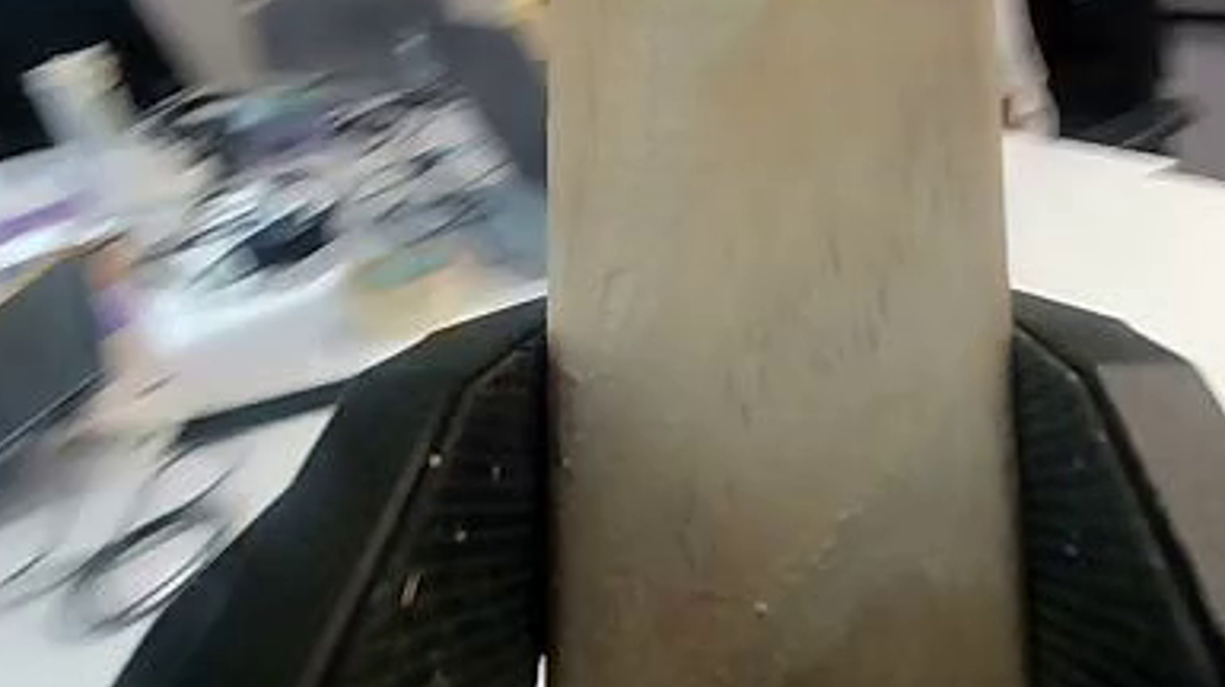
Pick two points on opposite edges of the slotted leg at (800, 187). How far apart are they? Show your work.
True span ~ 3.8 cm
Edge pixels: (552, 187), (1000, 187)
Apparent span = 1000 - 552 = 448 px
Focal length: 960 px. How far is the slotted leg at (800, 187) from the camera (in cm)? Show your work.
Distance = focal length * true span / apparent span = 960 * 3.8 / 448 = 8.1 cm
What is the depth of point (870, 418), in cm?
7.7
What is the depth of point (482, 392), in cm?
7.2
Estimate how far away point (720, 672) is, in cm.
7.6
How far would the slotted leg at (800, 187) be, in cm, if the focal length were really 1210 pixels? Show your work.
Distance = focal length * true span / apparent span = 1210 * 3.8 / 448 = 10.3 cm
